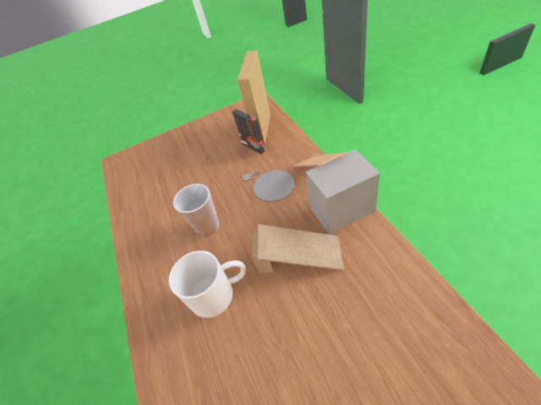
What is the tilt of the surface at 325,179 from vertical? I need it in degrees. 90
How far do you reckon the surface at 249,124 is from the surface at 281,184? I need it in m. 0.17
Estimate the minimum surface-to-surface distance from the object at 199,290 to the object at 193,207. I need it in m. 0.09
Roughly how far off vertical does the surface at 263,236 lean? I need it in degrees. 65
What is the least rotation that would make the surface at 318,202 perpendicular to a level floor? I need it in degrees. 0
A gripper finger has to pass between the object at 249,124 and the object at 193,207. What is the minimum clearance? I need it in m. 0.22
